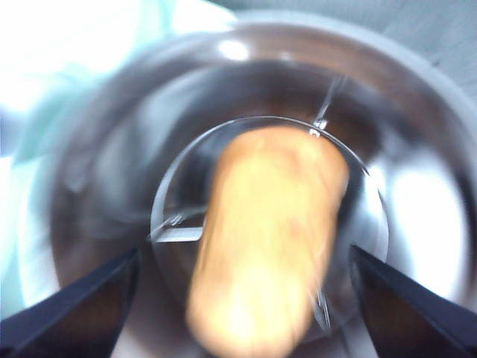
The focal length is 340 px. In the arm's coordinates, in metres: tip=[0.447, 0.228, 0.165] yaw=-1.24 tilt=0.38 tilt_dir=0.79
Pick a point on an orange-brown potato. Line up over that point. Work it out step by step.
Orange-brown potato: pixel (264, 239)
Spot straight below the gripper: (247, 258)
Offset right in the picture ≈ 0.008 m
Offset up in the picture ≈ 0.010 m
Picture right, in the arm's axes = (cos(yaw), sin(yaw)) = (cos(-1.24), sin(-1.24)) = (0.325, -0.946)
Picture up, in the arm's axes = (-sin(yaw), cos(yaw)) = (0.946, 0.325)
Move = offset right × picture right + offset up × picture up = 0.008 × (0.325, -0.946) + 0.010 × (0.946, 0.325) = (0.012, -0.004) m
Target = tip + move = (0.447, 0.228) + (0.012, -0.004) = (0.459, 0.224) m
Length of the move = √(0.012² + (-0.004)²) = 0.013 m
Lined up before the move (within 0.02 m)? 0.013 < 0.02, so yes
